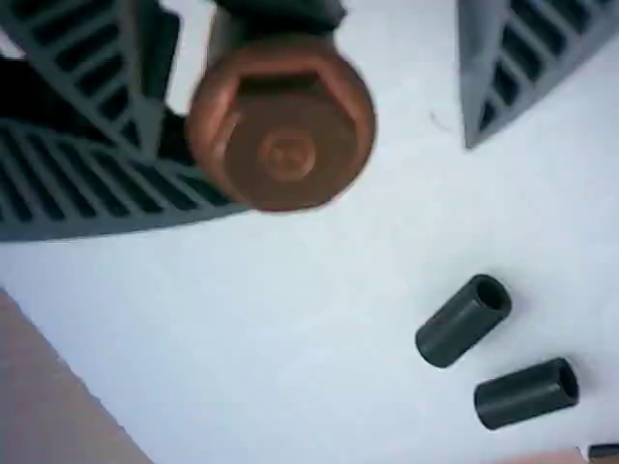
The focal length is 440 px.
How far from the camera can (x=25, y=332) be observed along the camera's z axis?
0.230 m

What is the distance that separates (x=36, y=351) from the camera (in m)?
0.229

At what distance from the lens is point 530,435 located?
0.931 feet

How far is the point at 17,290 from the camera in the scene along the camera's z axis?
237 mm

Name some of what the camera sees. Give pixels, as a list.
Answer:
- loose sleeves [464,319]
- black sleeve [280,10]

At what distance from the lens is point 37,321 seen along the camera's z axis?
0.766ft

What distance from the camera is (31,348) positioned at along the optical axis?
22.9 centimetres
